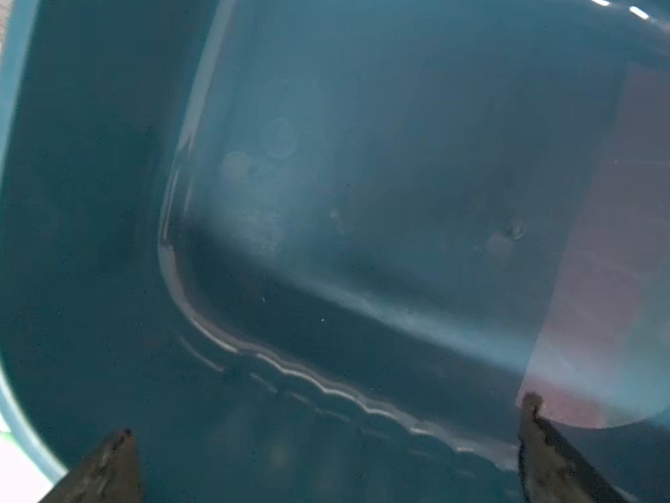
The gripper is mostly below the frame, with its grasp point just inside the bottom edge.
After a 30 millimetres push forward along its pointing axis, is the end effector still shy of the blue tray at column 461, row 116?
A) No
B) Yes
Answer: B
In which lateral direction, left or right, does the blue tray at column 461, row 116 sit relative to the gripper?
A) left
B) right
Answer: B
